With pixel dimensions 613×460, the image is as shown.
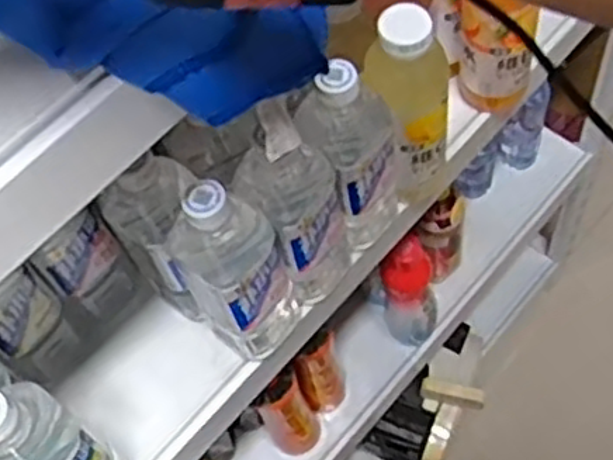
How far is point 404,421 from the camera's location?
4.426ft

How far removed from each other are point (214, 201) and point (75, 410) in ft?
0.832

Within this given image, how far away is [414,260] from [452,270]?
212mm

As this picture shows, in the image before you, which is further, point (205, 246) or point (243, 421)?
point (243, 421)

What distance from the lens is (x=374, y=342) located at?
1176 mm

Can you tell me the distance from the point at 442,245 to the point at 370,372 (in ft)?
0.694

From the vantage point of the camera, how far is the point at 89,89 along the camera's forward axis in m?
0.404

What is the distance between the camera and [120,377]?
2.380 ft

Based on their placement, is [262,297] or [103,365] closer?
[262,297]

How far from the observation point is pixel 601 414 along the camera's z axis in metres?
1.411

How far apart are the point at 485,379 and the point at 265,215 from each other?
1058mm

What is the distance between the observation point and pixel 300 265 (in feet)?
2.159

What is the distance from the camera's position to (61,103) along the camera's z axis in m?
0.402

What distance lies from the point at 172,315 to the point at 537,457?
1021 millimetres

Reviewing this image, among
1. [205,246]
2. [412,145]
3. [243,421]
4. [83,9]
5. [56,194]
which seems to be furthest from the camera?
[243,421]

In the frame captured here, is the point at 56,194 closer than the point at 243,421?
Yes

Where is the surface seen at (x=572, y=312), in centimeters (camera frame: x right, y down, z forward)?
(43.8, 13.6, 138.0)

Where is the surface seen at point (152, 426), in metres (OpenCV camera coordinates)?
(-0.124, 0.159, 0.696)

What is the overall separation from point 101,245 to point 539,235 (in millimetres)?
1138

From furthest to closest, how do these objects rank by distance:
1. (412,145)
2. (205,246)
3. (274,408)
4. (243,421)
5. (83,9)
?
(243,421)
(274,408)
(412,145)
(205,246)
(83,9)

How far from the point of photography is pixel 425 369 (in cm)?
137.1

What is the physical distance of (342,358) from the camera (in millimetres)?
1179

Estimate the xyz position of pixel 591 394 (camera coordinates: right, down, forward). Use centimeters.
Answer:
(48.1, 27.8, 141.2)
